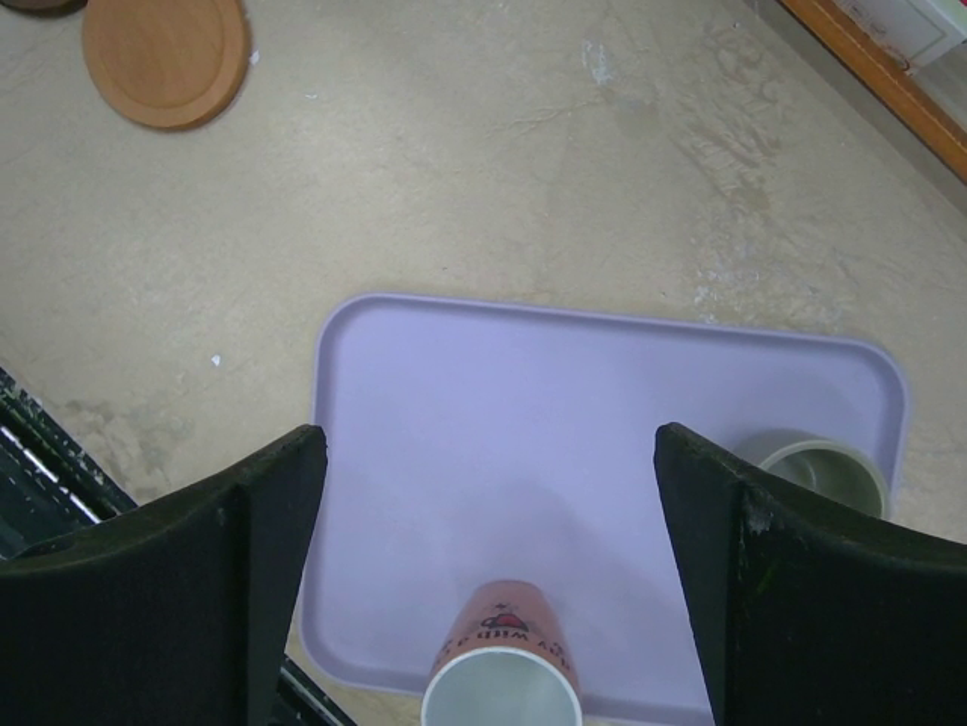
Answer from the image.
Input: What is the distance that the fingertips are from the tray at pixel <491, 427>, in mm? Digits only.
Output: 175
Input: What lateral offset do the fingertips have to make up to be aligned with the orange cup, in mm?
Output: right 6
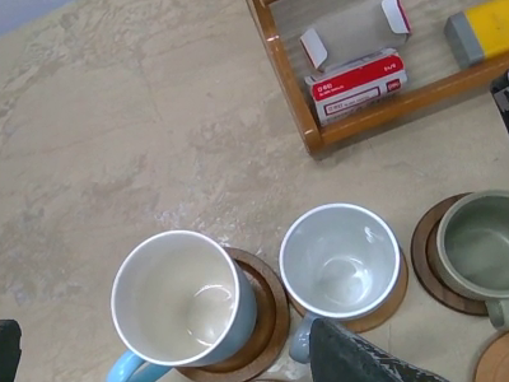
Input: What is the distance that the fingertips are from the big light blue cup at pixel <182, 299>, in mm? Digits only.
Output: 239
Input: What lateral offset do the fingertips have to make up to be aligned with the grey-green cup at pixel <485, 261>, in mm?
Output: right 213
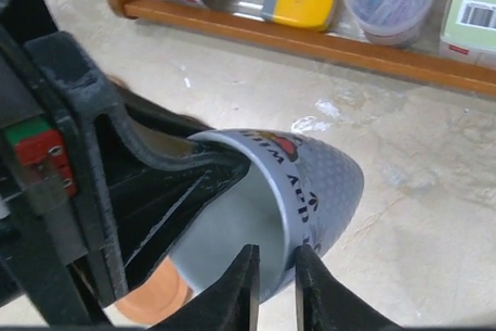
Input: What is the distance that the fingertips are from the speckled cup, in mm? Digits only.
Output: 21
